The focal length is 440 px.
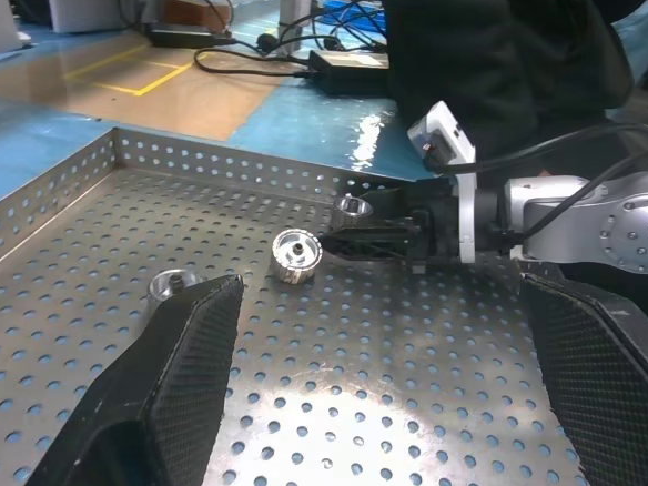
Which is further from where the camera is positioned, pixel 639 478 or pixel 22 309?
pixel 22 309

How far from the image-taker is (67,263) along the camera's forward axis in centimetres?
30.4

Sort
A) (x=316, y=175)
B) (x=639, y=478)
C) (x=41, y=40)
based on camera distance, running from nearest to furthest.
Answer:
1. (x=639, y=478)
2. (x=316, y=175)
3. (x=41, y=40)

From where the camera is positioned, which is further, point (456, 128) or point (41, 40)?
point (41, 40)

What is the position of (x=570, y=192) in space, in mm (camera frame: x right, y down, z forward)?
(170, -35, 293)

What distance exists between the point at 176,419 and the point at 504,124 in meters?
0.464

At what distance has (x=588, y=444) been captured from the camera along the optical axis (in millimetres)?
75

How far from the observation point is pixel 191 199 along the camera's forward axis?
1.294 feet

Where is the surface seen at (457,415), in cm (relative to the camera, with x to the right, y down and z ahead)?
(7.4, 9.6, 23.8)

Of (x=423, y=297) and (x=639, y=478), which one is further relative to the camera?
(x=423, y=297)

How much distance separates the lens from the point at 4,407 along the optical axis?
8.43 inches

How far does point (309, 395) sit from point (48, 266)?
203 millimetres

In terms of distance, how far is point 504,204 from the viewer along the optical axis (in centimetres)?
31.2

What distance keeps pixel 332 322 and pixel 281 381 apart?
0.059 m

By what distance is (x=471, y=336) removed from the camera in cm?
29.2

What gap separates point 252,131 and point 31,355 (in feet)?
1.225

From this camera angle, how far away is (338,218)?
1.248 feet

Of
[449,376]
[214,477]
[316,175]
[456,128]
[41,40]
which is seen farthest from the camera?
[41,40]

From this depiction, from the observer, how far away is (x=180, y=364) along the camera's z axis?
0.229 ft

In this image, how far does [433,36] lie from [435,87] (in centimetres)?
5.5

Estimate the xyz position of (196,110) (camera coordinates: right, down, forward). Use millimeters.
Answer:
(-168, -176, 580)

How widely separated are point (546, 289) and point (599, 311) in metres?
0.016

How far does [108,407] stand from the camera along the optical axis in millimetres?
61
